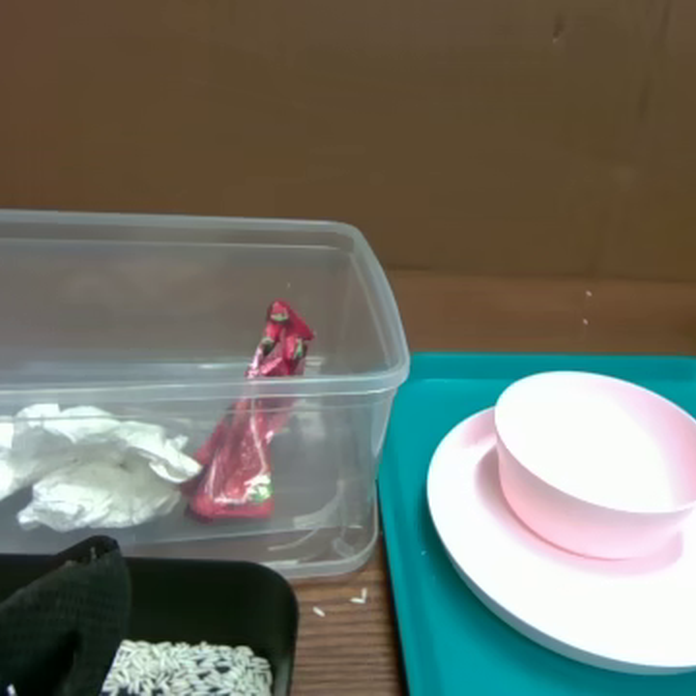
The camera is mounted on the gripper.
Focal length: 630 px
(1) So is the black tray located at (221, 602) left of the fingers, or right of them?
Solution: Left.
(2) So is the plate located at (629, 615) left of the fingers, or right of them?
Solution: Right.
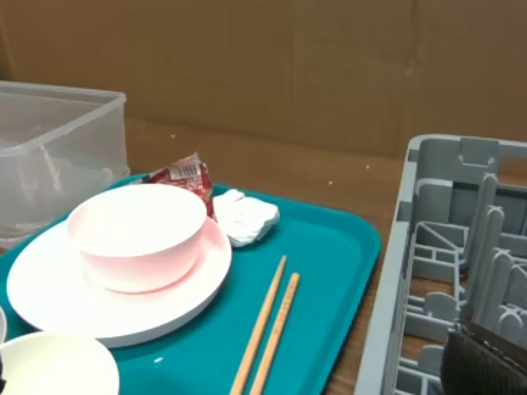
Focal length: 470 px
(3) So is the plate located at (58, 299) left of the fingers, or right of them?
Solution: Left.
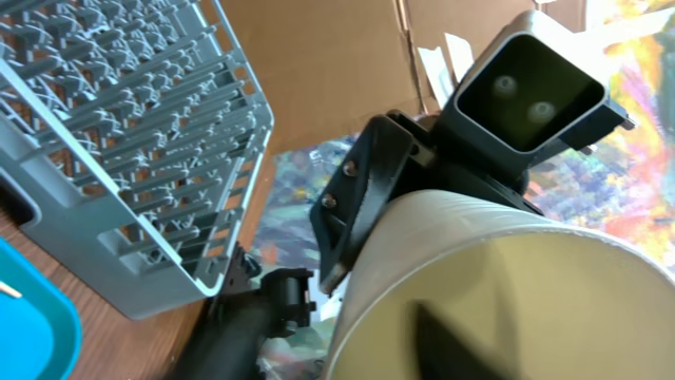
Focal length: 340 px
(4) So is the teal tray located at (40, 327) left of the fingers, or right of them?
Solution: Left.
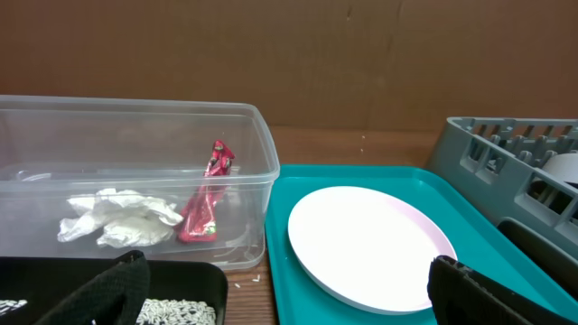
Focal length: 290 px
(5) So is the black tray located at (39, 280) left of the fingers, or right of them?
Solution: Left.
